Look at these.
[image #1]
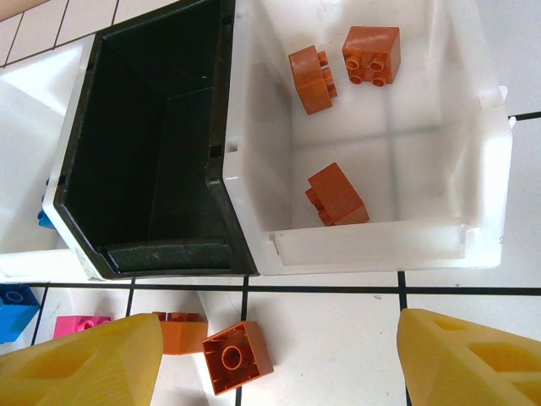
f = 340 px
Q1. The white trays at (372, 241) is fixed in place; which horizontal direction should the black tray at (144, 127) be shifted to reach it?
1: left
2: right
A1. 2

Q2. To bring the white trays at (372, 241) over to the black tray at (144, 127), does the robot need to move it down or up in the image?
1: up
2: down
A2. 1

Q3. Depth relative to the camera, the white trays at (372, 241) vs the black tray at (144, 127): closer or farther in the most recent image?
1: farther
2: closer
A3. 2

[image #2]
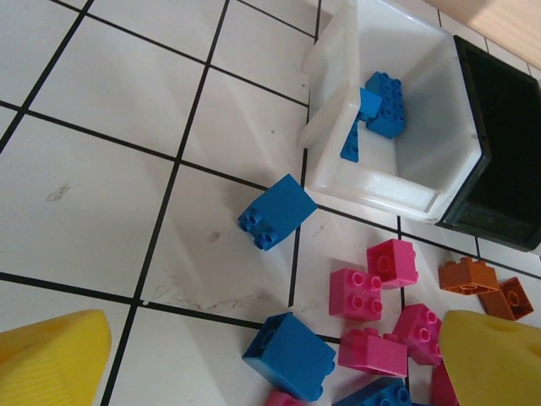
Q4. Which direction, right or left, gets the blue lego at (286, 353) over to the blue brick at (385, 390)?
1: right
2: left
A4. 1

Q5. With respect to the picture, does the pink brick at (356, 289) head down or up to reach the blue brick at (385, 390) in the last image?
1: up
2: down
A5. 2

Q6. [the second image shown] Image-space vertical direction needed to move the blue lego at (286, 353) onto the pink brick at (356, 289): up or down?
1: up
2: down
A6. 1

